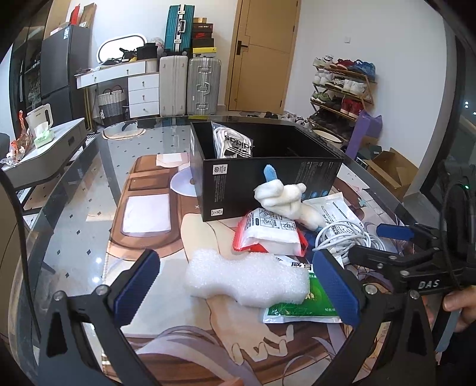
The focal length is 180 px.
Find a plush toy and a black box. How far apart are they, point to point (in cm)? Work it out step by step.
Plush toy: at (276, 197), depth ≈ 16.3 cm
Black box: at (212, 176), depth ≈ 16.0 cm
Gap in the image plane ≈ 6.1 cm
Depth gap = 16.3 − 16.0 = 0.3 cm
Straight-line distance = √(gap in the image plane² + depth gap²) = √(6.1² + 0.3²) = 6.1 cm
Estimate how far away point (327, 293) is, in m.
0.082
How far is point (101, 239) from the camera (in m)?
0.155
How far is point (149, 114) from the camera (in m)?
1.703
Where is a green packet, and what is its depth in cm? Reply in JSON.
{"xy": [316, 307], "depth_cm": 11.9}
